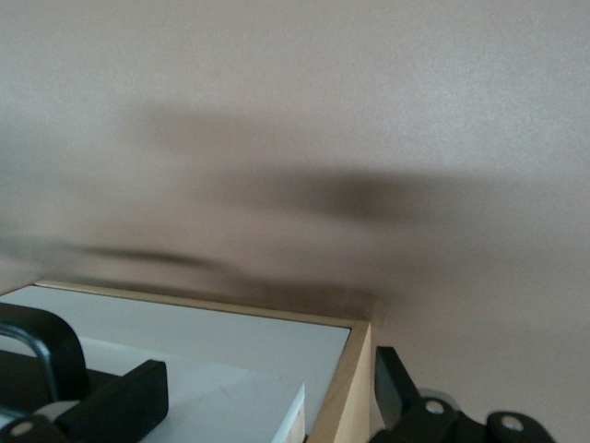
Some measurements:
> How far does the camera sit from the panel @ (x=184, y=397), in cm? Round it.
16 cm
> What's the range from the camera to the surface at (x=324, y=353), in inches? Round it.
8 in
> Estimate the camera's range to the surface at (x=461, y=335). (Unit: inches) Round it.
9 in
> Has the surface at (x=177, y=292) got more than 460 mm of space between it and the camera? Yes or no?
No
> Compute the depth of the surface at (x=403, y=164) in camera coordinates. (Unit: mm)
226 mm
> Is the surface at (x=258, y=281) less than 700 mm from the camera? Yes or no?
Yes
